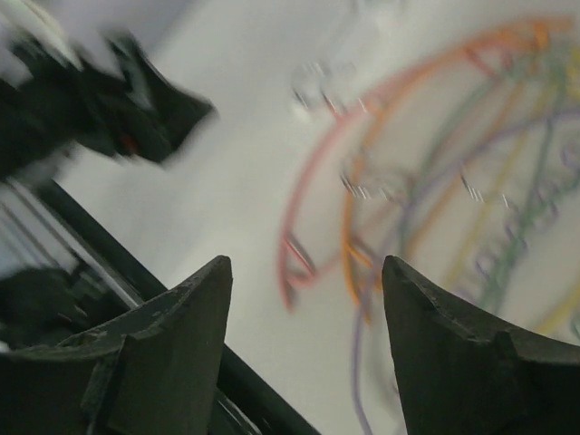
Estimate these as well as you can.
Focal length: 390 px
farther item, pixel <4, 169> vs pixel <156, 49>:
Pixel <156, 49>
measured depth of pixel <217, 282>:
12.7cm
pixel <497, 286> distance to camera:
38.1cm
straight-line distance pixel <82, 40> to pixel <122, 99>:
40.8cm
